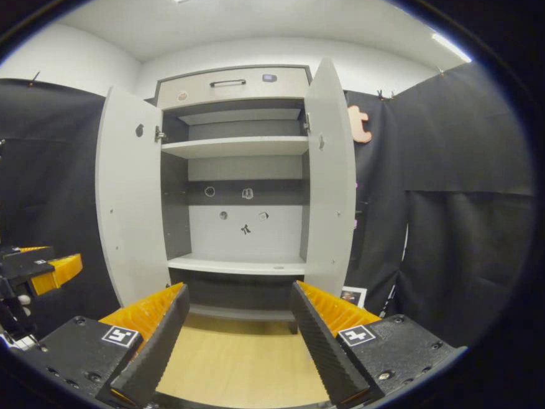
Depth to the surface at (362, 84), please. (Unit: centimetres) Leave out the unit.
=> 109.6
does the shoe cabinet at pixel (235, 186) sit further than 50 cm away from the lens
=> Yes.
Tell me which of the surface at (326, 208) and the surface at (258, 206) is more distant from the lens.
=> surface at (258, 206)
Which one's further back, the surface at (375, 242) or the surface at (191, 74)?
=> surface at (375, 242)
I need to know if the surface at (103, 299) is closer than 200 cm to the camera.
=> Yes.
Give me the depth of the surface at (235, 175). (Unit: centimetres) Leave out the unit.
=> 87.5
Find the real distance, not the image one, between the surface at (191, 74) and the shoe cabinet at pixel (235, 186). (Unit: centimetres) Leave out the unit.
=> 58.0
